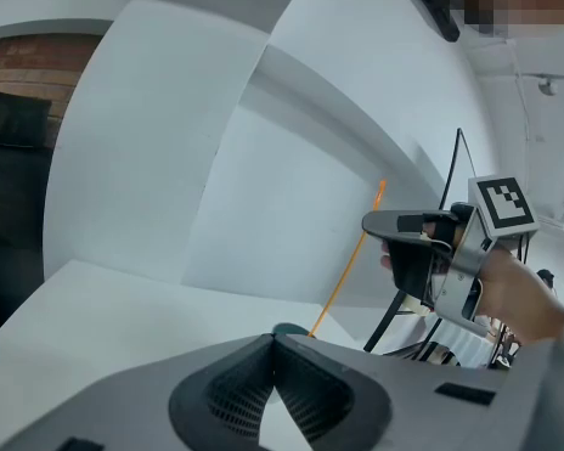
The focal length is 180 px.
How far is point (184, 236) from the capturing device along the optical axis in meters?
0.411

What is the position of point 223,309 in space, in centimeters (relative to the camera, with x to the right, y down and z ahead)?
(-14.5, 20.7, 40.9)

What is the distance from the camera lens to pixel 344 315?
103.5 centimetres

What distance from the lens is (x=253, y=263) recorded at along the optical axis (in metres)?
0.705

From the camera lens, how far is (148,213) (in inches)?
14.40

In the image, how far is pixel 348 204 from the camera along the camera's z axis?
0.831m

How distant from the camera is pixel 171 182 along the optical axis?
376 mm

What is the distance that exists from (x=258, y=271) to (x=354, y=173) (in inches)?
23.94

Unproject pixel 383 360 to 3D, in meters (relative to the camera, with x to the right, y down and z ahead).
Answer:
(0.044, 0.056, 0.060)

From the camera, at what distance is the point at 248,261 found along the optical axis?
2.280 ft

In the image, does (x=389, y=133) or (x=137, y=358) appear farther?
(x=389, y=133)

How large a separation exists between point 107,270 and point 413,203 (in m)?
1.492

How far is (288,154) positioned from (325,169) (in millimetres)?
172

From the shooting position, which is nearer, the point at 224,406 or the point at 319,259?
the point at 224,406

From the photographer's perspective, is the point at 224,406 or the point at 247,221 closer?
the point at 224,406

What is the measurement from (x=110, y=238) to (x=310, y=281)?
792 millimetres

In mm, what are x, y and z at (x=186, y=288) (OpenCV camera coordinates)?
(-251, 164, 425)

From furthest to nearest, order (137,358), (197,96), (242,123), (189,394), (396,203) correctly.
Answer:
(396,203) → (242,123) → (197,96) → (137,358) → (189,394)

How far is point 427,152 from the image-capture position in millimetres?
779

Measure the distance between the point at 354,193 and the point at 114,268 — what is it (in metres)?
0.932

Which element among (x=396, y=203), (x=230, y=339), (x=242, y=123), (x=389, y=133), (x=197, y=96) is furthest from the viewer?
(x=396, y=203)

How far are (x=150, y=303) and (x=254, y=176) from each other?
49.9cm

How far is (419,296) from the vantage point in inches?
7.33
